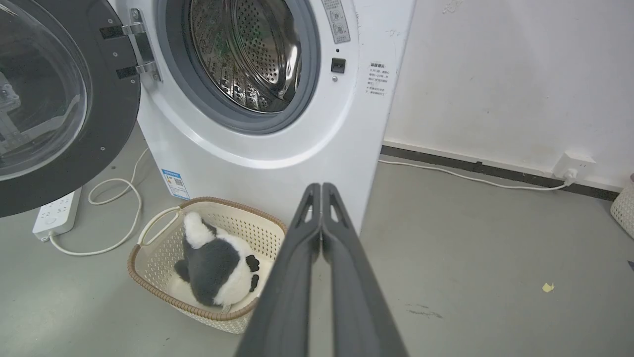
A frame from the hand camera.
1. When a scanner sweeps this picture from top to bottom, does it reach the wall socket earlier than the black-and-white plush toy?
Yes.
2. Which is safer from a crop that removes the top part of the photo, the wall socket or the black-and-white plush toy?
The black-and-white plush toy.
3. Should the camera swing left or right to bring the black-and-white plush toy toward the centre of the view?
Left.
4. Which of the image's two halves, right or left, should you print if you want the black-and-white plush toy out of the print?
Right.
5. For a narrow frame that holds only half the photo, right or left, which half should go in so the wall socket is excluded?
Left.
